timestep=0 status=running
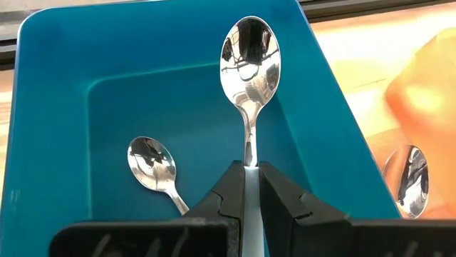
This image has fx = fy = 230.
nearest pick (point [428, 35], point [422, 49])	point [422, 49]
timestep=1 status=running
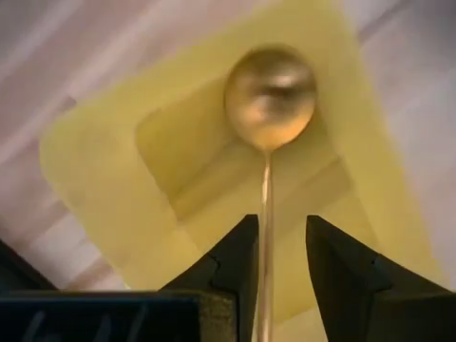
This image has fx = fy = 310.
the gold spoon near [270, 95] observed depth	154 millimeters
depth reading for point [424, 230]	192 millimeters
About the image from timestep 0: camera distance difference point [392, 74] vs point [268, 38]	133 millimeters
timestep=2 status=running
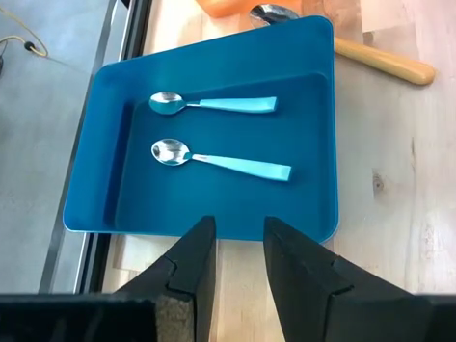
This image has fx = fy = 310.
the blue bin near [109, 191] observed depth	350 millimeters
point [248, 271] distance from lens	283 millimeters
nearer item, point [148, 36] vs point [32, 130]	point [148, 36]
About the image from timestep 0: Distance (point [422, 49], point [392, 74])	59 millimeters
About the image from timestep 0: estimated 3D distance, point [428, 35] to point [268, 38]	277 millimeters
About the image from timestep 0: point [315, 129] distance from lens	176 millimeters
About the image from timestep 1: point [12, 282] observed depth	198 millimeters
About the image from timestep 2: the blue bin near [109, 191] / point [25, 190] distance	1707 millimeters
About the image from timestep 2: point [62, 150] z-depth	1701 millimeters
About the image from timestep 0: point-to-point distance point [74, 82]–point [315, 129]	192 millimeters
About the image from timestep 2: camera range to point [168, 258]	72 millimeters
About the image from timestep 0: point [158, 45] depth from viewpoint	188 millimeters
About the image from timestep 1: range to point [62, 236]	207 millimeters
